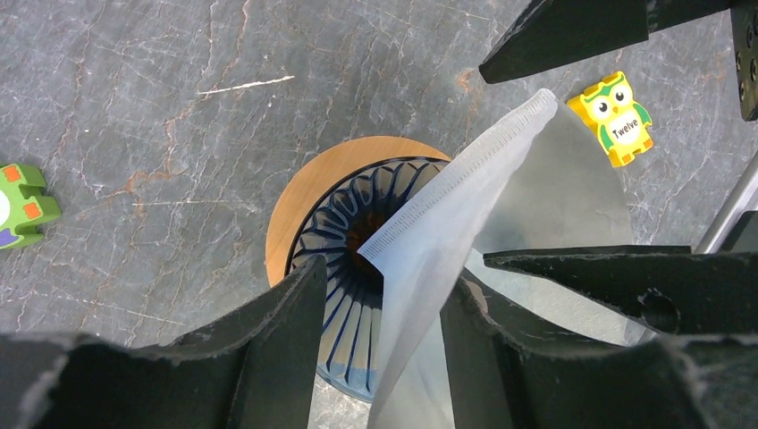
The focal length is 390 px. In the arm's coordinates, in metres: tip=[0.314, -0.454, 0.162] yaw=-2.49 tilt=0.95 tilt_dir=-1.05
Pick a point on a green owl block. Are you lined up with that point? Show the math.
Green owl block: pixel (29, 209)
Going straight down, the gripper lands at: (347, 251)
Error right in the picture ≈ -0.198 m
Error up in the picture ≈ 0.029 m
Picture right, in the arm's axes = (cos(yaw), sin(yaw)) = (cos(-2.49), sin(-2.49)) = (-0.795, -0.606)
Picture up, in the arm's axes = (-sin(yaw), cos(yaw)) = (0.606, -0.795)
Move = error right * picture right + error up * picture up = -0.198 * (-0.795, -0.606) + 0.029 * (0.606, -0.795) = (0.175, 0.097) m
Goal = tip + move = (0.314, -0.454) + (0.175, 0.097) = (0.489, -0.357) m
Length of the move = sqrt(0.175^2 + 0.097^2) = 0.200 m
Lined up (within 0.02 m)? 0.200 >= 0.02, so no
